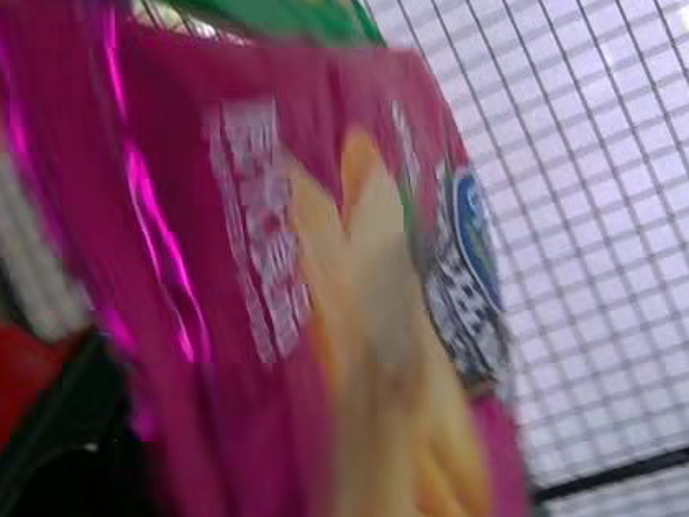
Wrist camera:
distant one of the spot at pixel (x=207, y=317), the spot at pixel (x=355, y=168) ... the spot at pixel (x=355, y=168)
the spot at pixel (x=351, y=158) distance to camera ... 10cm
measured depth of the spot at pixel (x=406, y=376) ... 10cm
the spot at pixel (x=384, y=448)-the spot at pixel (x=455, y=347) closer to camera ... the spot at pixel (x=384, y=448)
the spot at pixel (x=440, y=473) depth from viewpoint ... 10cm
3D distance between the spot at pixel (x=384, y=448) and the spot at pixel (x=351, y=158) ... 4cm
